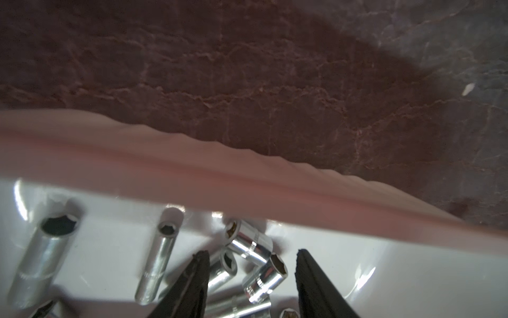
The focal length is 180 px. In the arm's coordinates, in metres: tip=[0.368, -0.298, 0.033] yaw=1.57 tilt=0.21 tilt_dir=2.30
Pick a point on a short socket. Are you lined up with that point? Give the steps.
Short socket: pixel (265, 277)
Going straight down, the gripper lands at: (251, 254)
Error right in the image ≈ 0.010 m
Error up in the image ≈ -0.023 m
Image right, in the arm's axes = (cos(yaw), sin(yaw)) = (cos(1.57), sin(1.57)) = (0.001, 1.000)
Image up, in the arm's axes = (-sin(yaw), cos(yaw)) = (-1.000, 0.001)
Move = error right * image right + error up * image up = 0.010 * (0.001, 1.000) + (-0.023) * (-1.000, 0.001) = (0.023, 0.010) m
Goal = tip + move = (0.368, -0.298) + (0.023, 0.010) = (0.391, -0.288) m
Length of the move = sqrt(0.023^2 + 0.010^2) = 0.025 m
Lined up (within 0.02 m)? 0.025 >= 0.02, so no
